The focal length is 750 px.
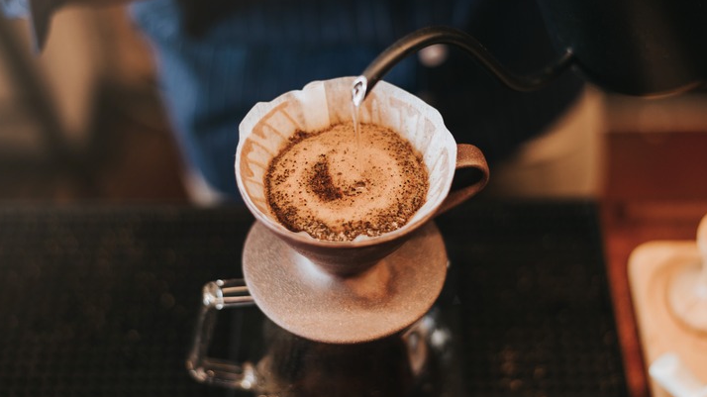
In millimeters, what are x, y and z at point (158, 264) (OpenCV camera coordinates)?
(-251, 86, 966)

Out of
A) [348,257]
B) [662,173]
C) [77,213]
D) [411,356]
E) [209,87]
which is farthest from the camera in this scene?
[662,173]

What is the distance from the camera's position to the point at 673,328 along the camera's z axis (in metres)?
0.91

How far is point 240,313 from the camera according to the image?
0.86m

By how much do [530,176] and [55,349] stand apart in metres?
0.88

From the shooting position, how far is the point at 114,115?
2182 millimetres

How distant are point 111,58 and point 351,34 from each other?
121 cm

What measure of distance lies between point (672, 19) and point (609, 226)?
572 millimetres

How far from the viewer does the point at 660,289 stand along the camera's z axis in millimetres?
945

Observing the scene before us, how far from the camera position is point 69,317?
92 centimetres

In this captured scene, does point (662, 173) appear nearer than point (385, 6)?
No

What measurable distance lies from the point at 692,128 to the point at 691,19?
160 cm

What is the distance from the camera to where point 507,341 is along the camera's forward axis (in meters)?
0.88

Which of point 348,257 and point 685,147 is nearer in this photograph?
point 348,257

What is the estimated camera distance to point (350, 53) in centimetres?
117

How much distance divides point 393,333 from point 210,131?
777 millimetres

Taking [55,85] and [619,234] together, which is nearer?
[619,234]

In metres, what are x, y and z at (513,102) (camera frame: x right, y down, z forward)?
(0.26, -0.16, 1.23)

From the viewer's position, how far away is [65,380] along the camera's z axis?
86 centimetres

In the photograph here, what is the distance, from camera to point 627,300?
0.97m

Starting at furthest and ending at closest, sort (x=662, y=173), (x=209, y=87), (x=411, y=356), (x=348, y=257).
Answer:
(x=662, y=173)
(x=209, y=87)
(x=411, y=356)
(x=348, y=257)

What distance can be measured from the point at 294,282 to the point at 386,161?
5.1 inches

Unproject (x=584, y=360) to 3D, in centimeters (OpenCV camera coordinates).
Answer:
(26, 19, 85)
